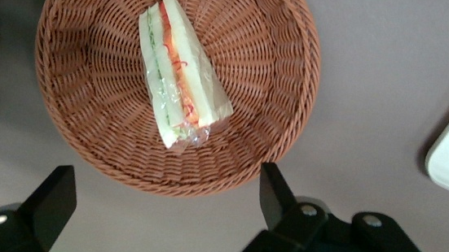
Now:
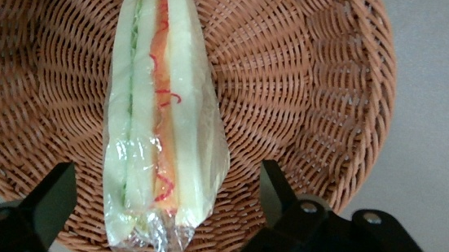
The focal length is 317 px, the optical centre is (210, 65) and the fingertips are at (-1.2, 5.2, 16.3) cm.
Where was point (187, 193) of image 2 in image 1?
[202, 108]
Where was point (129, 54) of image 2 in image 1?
[151, 48]
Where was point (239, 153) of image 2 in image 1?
[237, 101]
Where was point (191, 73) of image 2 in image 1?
[189, 48]
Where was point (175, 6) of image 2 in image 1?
[171, 13]
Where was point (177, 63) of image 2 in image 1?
[180, 44]
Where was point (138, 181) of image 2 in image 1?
[174, 111]
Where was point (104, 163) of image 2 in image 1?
[149, 110]
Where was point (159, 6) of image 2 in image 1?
[162, 16]
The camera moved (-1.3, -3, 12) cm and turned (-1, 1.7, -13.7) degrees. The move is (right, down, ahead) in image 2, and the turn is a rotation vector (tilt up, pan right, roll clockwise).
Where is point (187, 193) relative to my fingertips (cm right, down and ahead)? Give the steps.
In image 1: (202, 108)
Lens distortion: small
With the camera's turn undone = (202, 108) rotated by (1, -1.7, 13.7) degrees = (183, 98)
Disparity in y = 98 − 193 = -95 px
Pixels from centre = 98 − 65 = 33 px
Depth = (focal length × move down − pixels from centre × move ahead) ÷ disparity = (317 × (-3) − 33 × 12) ÷ (-95) = (-951 − 396) ÷ (-95) = -1347 ÷ (-95) = 14.2 cm
Right of the camera = (x − centre x) × depth ÷ focal length = (187 − 210) × 14.2 ÷ 317 = -1.0 cm
Down from the camera = (y − centre y) × depth ÷ focal length = (193 − 65) × 14.2 ÷ 317 = 5.7 cm
Offset = (right, down, depth) − fingertips = (-1.0, 5.7, 14.2) − (-1.2, 5.2, 16.3) = (0.2, 0.5, -2.1) cm
Between the fingers? yes
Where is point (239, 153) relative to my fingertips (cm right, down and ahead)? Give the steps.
In image 1: (237, 101)
Lens distortion: small
With the camera's turn undone = (237, 101) rotated by (1, -1.7, 13.7) degrees = (219, 100)
Disparity in y = 100 − 153 = -53 px
Pixels from centre = 100 − 65 = 35 px
Depth = (focal length × move down − pixels from centre × move ahead) ÷ disparity = (317 × (-3) − 35 × 12) ÷ (-53) = (-951 − 420) ÷ (-53) = -1371 ÷ (-53) = 25.9 cm
Right of the camera = (x − centre x) × depth ÷ focal length = (239 − 210) × 25.9 ÷ 317 = 2.4 cm
Down from the camera = (y − centre y) × depth ÷ focal length = (153 − 65) × 25.9 ÷ 317 = 7.2 cm
Offset = (right, down, depth) − fingertips = (2.4, 7.2, 25.9) − (-1.2, 5.2, 16.3) = (3.6, 2.0, 9.6) cm
Between the fingers? no
